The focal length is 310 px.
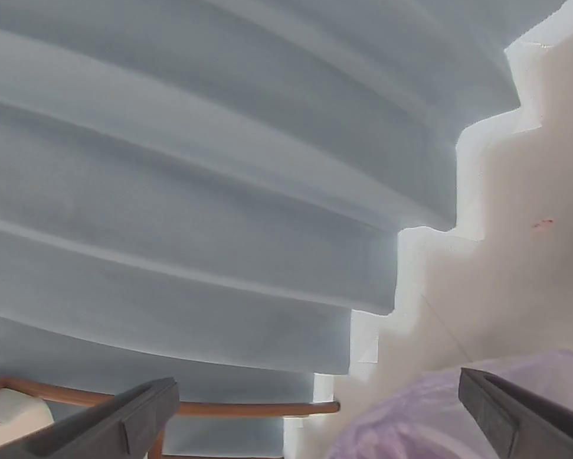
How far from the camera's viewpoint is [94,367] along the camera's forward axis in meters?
0.520

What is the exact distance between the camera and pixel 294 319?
58.9 centimetres

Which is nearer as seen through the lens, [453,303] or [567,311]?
[567,311]

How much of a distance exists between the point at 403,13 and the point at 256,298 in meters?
0.511

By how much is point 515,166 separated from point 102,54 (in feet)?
1.866

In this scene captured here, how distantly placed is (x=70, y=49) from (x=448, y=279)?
0.606 metres

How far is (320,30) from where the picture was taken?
35.0 cm

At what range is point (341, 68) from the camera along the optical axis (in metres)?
0.396

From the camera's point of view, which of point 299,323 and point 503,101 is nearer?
point 503,101

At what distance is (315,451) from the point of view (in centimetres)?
57.5

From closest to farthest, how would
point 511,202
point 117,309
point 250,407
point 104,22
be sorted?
point 104,22, point 511,202, point 117,309, point 250,407

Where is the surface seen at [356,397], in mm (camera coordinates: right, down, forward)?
(131, 330, 539)

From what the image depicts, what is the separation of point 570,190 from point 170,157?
0.552 meters

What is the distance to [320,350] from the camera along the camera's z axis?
1.991ft

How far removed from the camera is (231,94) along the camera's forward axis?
328mm

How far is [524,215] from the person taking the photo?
36.0 centimetres

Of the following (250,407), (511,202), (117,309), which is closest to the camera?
(511,202)

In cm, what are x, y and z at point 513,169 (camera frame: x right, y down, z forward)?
(35.0, -9.6, 39.2)

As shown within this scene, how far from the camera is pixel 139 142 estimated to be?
39.1 cm

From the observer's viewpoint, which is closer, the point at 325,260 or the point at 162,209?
the point at 162,209

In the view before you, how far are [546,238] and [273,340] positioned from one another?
0.491m

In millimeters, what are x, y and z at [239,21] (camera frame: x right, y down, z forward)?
(-62, -254, 332)

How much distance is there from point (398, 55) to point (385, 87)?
53 millimetres
